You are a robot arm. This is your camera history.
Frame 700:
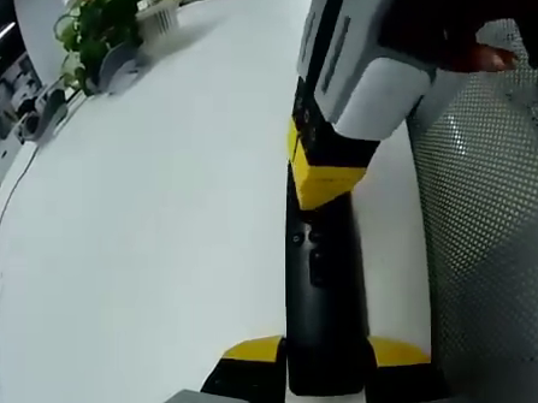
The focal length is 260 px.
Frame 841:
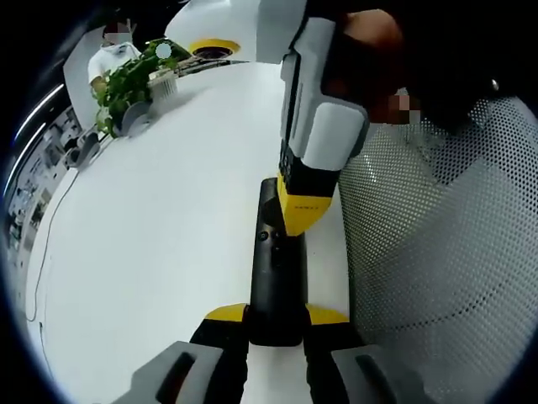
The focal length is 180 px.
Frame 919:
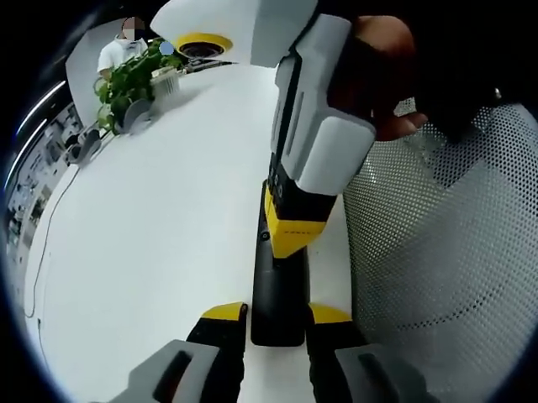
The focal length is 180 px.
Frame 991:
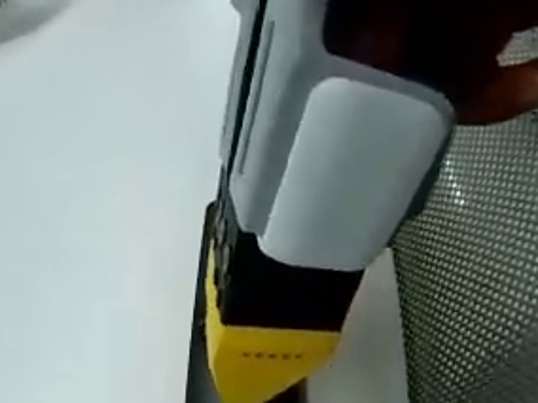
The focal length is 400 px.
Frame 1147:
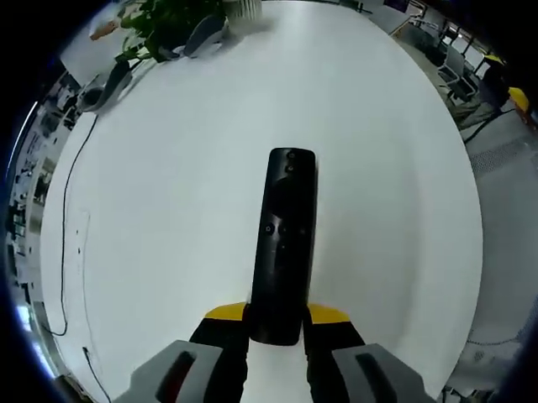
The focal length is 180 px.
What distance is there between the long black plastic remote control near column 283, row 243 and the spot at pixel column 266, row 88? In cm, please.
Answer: 18.0
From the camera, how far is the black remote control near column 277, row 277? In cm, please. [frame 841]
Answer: 12.0
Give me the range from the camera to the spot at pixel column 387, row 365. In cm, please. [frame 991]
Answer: 14.0
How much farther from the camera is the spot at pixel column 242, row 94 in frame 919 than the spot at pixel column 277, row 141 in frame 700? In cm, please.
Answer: 17.4
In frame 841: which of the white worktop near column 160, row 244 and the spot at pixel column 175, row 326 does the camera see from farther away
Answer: white worktop near column 160, row 244
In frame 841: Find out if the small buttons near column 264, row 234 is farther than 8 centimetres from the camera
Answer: yes
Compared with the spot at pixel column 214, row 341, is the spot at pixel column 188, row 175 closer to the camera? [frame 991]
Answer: no
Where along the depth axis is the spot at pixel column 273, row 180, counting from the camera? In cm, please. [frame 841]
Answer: 17.6
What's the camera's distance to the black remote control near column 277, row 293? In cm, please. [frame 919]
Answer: 11.7
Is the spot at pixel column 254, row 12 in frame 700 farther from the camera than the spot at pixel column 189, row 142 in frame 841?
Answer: yes
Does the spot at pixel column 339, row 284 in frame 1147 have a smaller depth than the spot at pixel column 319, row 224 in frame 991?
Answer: no
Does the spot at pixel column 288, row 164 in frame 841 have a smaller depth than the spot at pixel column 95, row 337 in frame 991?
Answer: yes
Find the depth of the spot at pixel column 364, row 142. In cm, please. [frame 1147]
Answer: 15.0
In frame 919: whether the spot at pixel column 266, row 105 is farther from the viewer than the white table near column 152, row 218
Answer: yes
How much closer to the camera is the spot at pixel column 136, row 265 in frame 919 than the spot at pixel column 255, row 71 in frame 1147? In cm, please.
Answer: 4.4
